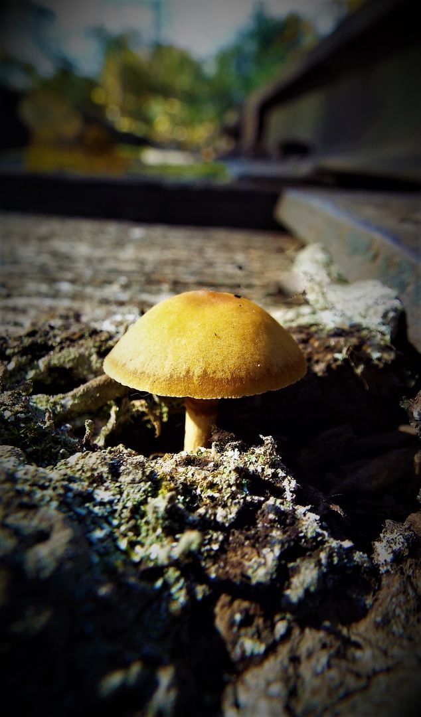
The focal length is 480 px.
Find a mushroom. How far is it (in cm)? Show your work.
Location: (206, 355)
Opposite edges: (105, 359), (301, 352)
Apparent size = √((301 − 105)² + (359 − 352)²) = 196 px
Actual size ≈ 2.8 cm
Depth = focal length × actual size / apparent size = 480 × 2.8 / 196 = 6.9 cm
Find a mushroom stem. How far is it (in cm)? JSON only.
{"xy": [199, 422], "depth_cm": 7.6}
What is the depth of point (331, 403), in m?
0.088
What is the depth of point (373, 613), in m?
0.056
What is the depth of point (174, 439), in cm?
8.5
